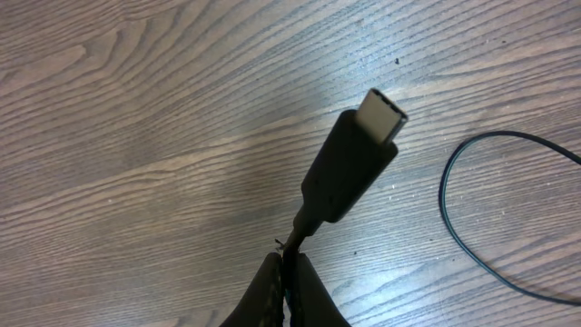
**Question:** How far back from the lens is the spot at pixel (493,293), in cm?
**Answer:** 27.2 centimetres or so.

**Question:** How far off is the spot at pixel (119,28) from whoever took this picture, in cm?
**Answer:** 26.1 centimetres or so.

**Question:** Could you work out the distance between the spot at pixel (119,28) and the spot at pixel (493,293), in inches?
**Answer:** About 16.5 inches.

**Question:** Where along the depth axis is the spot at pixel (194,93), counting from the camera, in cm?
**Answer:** Roughly 26.5 centimetres from the viewpoint.

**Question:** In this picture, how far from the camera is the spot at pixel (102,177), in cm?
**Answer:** The camera is 28.8 centimetres from the spot at pixel (102,177).

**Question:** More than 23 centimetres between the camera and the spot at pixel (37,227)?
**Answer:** yes

